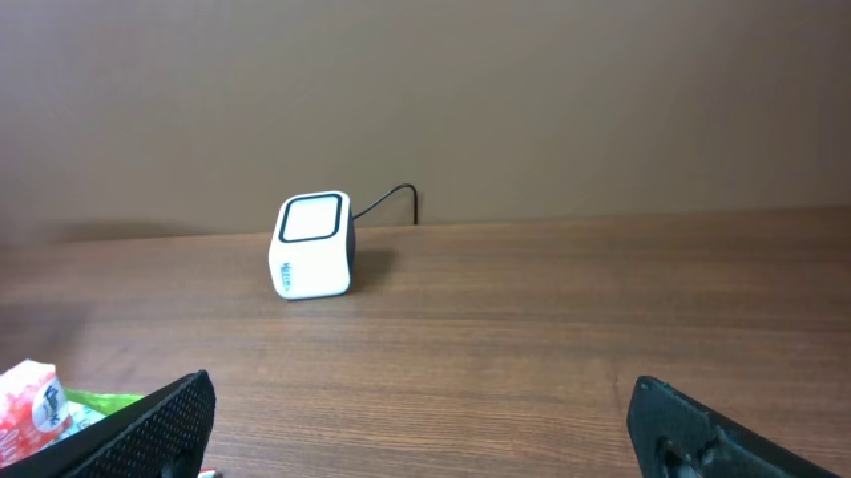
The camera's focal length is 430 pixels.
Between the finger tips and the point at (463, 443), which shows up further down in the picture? the point at (463, 443)
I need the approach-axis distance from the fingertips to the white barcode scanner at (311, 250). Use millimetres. 358 millimetres
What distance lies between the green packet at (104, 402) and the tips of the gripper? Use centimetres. 35.9 centimetres
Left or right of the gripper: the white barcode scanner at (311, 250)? left
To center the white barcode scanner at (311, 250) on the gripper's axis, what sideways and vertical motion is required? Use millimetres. left 124 millimetres, down 140 millimetres
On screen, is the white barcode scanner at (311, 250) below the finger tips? no
